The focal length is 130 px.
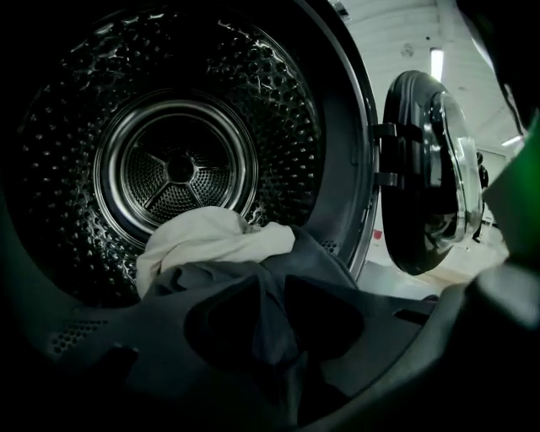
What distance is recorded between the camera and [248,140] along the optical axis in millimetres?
457

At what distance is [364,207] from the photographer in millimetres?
158

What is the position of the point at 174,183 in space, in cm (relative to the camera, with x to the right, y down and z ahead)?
(-33.2, -10.9, 37.2)

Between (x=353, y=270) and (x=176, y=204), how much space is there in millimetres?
521

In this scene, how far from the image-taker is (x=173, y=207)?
38.5cm

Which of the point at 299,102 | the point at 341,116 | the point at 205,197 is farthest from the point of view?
the point at 205,197

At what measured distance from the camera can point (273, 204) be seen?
433 millimetres

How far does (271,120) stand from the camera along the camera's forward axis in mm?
350

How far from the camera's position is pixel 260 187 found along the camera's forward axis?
0.507 metres

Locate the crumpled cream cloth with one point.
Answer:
(207, 241)

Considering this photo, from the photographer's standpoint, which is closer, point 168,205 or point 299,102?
point 299,102

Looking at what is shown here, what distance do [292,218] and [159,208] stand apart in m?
0.447

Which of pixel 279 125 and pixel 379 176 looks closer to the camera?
pixel 379 176

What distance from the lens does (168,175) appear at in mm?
355

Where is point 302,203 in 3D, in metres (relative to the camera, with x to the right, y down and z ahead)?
(0.087, -0.031, 0.340)

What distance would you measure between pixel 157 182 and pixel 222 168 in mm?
243

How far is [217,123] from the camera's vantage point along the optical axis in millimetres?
402

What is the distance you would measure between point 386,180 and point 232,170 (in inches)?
19.58
